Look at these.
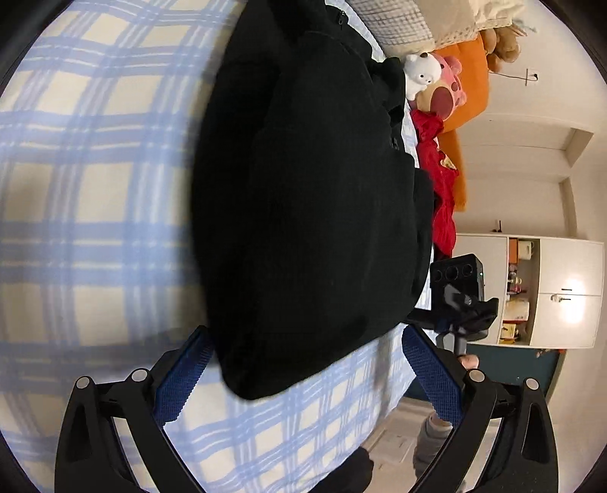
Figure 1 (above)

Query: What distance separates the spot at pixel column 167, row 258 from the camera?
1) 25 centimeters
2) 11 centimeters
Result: 2)
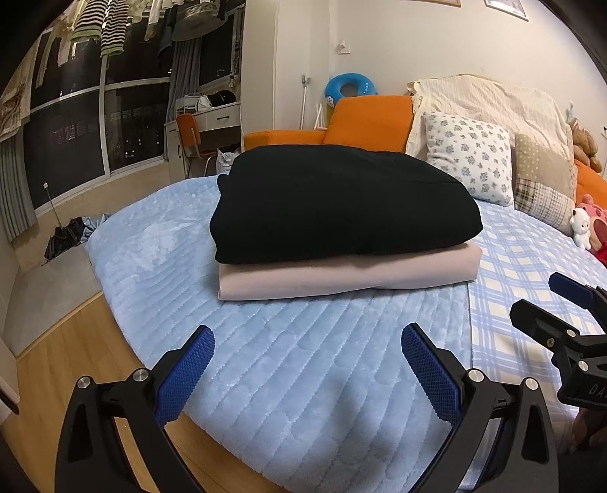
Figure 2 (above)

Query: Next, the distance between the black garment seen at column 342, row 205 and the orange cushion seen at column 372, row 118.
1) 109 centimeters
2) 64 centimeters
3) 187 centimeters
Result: 1)
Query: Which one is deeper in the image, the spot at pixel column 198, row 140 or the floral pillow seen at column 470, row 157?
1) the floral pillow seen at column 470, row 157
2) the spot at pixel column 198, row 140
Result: 2)
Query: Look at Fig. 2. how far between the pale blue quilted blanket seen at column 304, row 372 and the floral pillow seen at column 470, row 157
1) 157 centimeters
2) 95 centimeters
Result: 2)
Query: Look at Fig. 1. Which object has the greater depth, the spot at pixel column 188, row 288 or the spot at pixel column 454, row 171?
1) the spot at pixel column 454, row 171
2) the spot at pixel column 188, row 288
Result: 1)
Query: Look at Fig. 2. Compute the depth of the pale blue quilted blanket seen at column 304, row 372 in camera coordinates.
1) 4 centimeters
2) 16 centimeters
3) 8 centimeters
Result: 2)
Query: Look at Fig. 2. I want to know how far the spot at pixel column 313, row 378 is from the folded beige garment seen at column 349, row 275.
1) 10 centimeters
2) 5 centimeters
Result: 1)
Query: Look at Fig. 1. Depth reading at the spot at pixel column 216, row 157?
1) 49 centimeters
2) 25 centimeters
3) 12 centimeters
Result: 3)
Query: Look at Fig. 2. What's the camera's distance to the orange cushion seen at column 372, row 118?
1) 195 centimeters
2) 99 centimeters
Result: 2)
